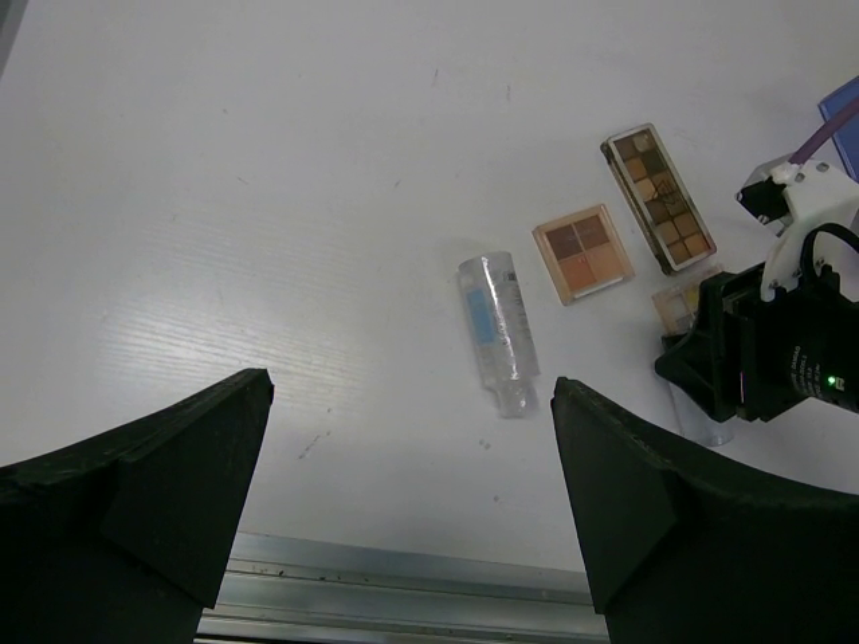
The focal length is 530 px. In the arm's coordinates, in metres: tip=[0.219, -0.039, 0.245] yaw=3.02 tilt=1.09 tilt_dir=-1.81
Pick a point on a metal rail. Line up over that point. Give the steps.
Metal rail: at (404, 596)
Going straight down, the gripper lands at: (349, 413)
Gap right in the image ≈ 0.044 m
Gap up in the image ≈ -0.126 m
Image right, in the arm's axes = (cos(yaw), sin(yaw)) = (cos(3.02), sin(3.02)) = (-0.993, 0.121)
Image up, in the arm's axes = (-sin(yaw), cos(yaw)) = (-0.121, -0.993)
Move = gap right × image right + gap up × image up = 0.044 × (-0.993, 0.121) + (-0.126) × (-0.121, -0.993) = (-0.028, 0.130) m
New position = tip + move = (0.219, -0.039) + (-0.028, 0.130) = (0.191, 0.091) m
Distance to move = √((-0.028)² + 0.130²) = 0.133 m
Lined up before moving (within 0.02 m)? 0.133 ≥ 0.02, so no
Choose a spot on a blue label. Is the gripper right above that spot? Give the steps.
Blue label: at (479, 311)
Going straight down, the gripper lands at: (349, 413)
Gap right in the image ≈ 0.089 m
Gap up in the image ≈ 0.073 m
Image right, in the arm's axes = (cos(yaw), sin(yaw)) = (cos(3.02), sin(3.02)) = (-0.993, 0.121)
Image up, in the arm's axes = (-sin(yaw), cos(yaw)) = (-0.121, -0.993)
Move = gap right × image right + gap up × image up = 0.089 × (-0.993, 0.121) + 0.073 × (-0.121, -0.993) = (-0.097, -0.062) m
New position = tip + move = (0.219, -0.039) + (-0.097, -0.062) = (0.122, -0.101) m
Distance to move = √((-0.097)² + (-0.062)²) = 0.115 m
Lined up (within 0.02 m)? 0.115 ≥ 0.02, so no
